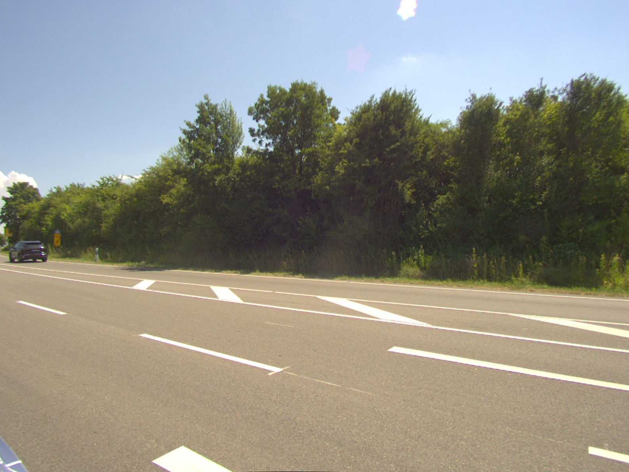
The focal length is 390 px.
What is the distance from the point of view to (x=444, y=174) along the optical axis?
64.7 feet

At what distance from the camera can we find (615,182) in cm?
1392

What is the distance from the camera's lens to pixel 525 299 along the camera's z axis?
9.93 meters

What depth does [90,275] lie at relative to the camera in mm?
18463

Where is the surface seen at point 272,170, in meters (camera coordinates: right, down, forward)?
(-2.35, -3.46, 21.37)

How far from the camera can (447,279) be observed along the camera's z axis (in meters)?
14.9

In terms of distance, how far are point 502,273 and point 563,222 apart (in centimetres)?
288

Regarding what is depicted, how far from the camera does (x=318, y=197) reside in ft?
74.0

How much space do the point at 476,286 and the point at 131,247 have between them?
27910 millimetres

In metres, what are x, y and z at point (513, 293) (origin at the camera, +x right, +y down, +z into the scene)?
(5.44, 1.53, 11.13)

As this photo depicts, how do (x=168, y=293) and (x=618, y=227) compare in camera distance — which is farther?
(x=618, y=227)

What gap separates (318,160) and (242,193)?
5.02 metres

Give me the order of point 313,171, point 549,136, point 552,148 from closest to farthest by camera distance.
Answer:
point 552,148 < point 549,136 < point 313,171

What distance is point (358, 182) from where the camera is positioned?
56.6 feet

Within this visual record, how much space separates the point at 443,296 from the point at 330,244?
9.41m

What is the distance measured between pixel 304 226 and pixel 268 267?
2.87m

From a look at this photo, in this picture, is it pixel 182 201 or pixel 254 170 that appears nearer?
pixel 254 170

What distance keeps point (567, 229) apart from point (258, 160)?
17650mm

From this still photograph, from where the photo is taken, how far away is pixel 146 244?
3005 centimetres

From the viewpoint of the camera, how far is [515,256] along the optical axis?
49.2 ft

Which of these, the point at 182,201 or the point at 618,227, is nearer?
the point at 618,227

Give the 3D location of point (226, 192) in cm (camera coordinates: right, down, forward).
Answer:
(-529, -254, 2313)

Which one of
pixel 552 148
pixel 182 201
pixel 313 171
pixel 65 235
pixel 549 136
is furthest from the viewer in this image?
pixel 65 235
